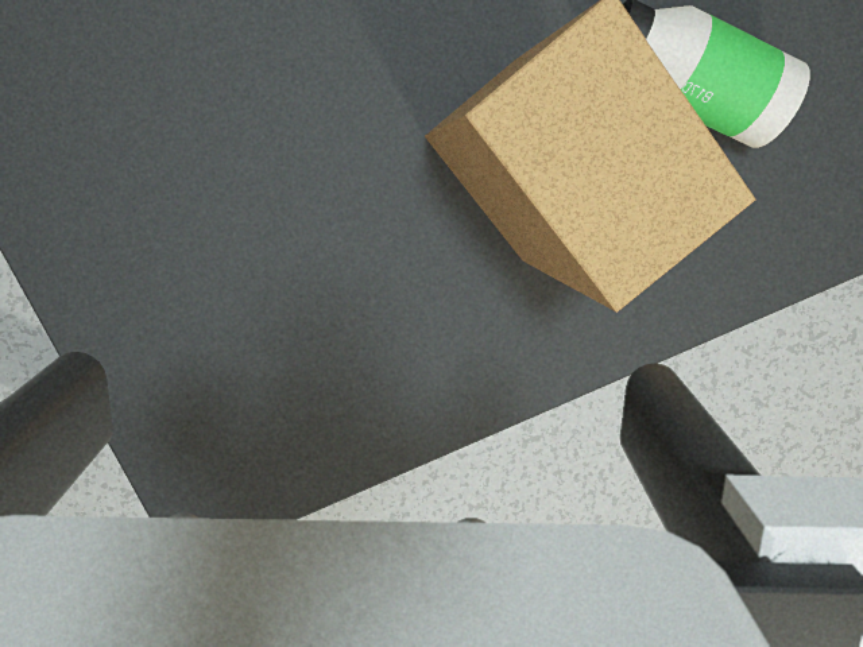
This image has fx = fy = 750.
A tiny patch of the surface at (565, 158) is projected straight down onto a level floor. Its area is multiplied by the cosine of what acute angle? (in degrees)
0 degrees.
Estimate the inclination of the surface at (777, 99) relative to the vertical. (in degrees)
80 degrees.
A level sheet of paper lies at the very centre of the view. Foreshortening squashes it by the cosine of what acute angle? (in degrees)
13 degrees.
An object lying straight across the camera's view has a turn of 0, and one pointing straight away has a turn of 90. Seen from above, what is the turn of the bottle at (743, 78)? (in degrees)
23 degrees.
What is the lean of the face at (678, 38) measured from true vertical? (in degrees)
60 degrees.
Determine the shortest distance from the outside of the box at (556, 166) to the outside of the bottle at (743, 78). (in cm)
3.1 cm.
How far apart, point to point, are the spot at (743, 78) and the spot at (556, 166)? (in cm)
17.0 cm.
